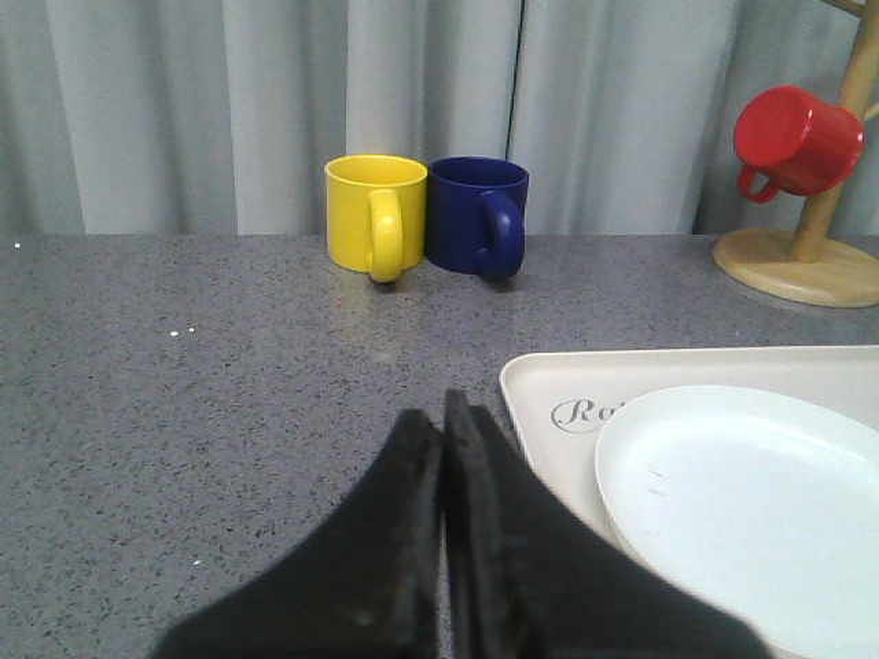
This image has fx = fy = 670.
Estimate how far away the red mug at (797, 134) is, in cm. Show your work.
True size ≈ 8.7 cm
Opposite edges: (793, 86), (803, 195)
Apparent size = √((803 - 793)² + (195 - 86)²) = 109 px
Distance = focal length · true size / apparent size = 670 · 8.7 / 109 = 53.5 cm
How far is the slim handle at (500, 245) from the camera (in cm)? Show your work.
True size ≈ 7.0 cm
Opposite edges: (498, 280), (504, 195)
Apparent size = √((504 - 498)² + (280 - 195)²) = 85 px
Distance = focal length · true size / apparent size = 670 · 7.0 / 85 = 55.2 cm
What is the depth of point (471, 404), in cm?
41.3
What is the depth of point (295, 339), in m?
0.48
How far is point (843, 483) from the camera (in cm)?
36.6
